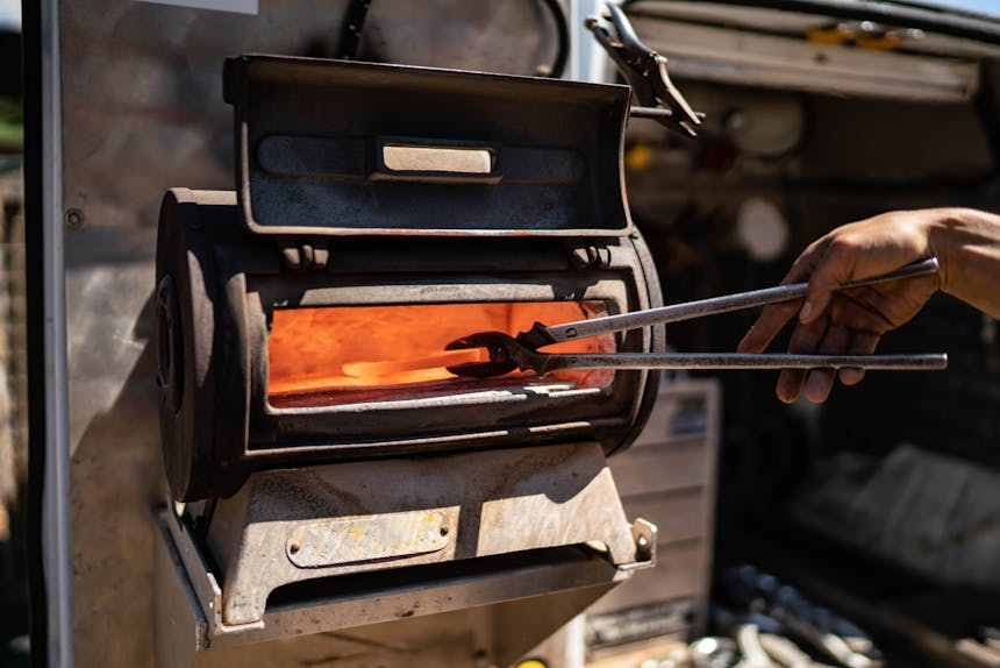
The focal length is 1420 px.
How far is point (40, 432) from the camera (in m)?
1.277
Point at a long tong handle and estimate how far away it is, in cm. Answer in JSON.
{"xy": [730, 360], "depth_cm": 105.6}
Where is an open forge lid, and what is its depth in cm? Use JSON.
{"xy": [423, 150], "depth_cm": 109.3}
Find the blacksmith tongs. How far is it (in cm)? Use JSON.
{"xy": [676, 313], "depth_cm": 106.8}
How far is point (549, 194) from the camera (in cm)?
114.8
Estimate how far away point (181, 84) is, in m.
1.256
